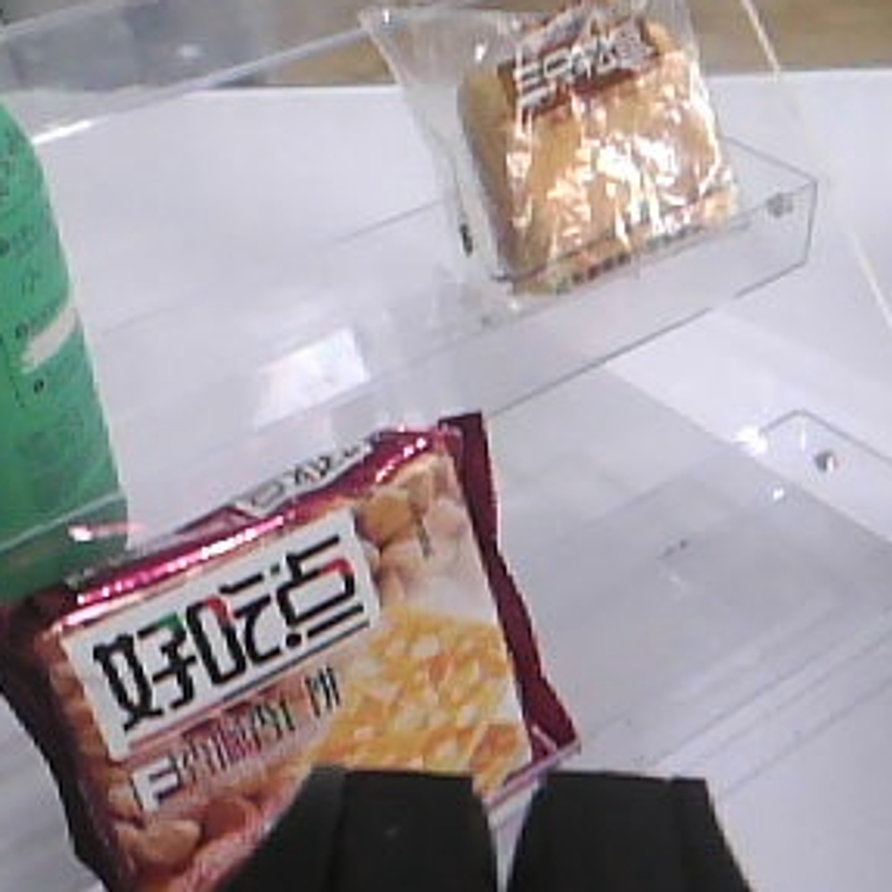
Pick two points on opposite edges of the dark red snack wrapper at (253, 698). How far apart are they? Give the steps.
Physical span ≈ 13.3 cm
Edges: (59, 787), (512, 581)
Span in pixels = √((512 − 59)² + (787 − 581)²) = 498 px
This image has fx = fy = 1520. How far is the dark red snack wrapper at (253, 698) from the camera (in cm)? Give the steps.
Depth = focal length × physical span ÷ span in pixels = 1520 × 13.3 ÷ 498 = 40.6 cm
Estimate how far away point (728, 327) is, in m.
0.680
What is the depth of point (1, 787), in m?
0.485
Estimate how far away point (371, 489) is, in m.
0.391
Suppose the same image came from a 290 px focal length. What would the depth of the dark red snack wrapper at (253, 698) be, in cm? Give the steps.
Depth = focal length × physical span ÷ span in pixels = 290 × 13.3 ÷ 498 = 7.7 cm
